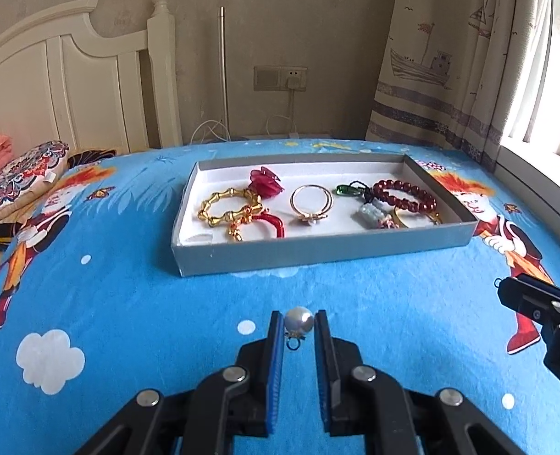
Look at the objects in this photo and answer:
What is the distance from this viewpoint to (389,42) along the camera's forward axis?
0.608m

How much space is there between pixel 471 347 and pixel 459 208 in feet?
0.538

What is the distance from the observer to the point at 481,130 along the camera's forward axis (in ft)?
1.415

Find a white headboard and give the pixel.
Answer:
[71,73]

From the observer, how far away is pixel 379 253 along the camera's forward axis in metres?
0.239

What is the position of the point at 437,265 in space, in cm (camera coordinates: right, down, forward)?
(14.7, 3.4, 23.3)

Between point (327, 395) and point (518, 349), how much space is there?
0.673ft

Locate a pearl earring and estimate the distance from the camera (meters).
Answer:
(299, 319), 0.113 meters

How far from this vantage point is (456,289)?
20.9 centimetres

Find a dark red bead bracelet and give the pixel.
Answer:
[404,197]

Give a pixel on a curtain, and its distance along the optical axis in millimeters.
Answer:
[461, 55], 484 millimeters

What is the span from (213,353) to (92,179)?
1.219 feet

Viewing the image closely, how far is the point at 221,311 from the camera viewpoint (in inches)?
7.79

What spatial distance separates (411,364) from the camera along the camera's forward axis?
0.517 feet

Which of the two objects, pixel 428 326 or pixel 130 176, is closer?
pixel 428 326

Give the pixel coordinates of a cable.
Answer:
[291, 82]

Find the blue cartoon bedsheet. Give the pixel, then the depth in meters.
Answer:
(140,298), 0.206 meters

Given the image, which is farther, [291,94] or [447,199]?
[291,94]

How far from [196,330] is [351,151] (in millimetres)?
374

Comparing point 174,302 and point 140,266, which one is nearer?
point 174,302

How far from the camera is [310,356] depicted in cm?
16.9

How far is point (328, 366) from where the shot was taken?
0.077 m

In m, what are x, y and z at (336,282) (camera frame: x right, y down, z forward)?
(0.046, 0.044, 0.221)
